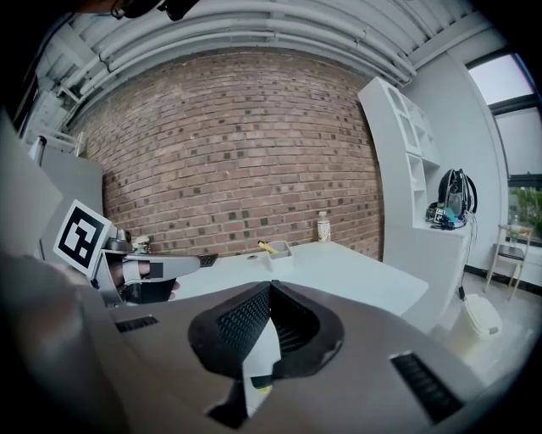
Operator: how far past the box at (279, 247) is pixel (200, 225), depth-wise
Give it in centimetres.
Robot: 11.0 centimeters
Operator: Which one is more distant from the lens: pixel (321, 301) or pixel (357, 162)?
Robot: pixel (357, 162)
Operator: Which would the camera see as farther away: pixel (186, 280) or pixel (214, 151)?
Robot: pixel (214, 151)
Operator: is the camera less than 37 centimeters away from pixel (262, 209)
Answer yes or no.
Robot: no
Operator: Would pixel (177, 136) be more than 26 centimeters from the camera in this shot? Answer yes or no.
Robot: yes
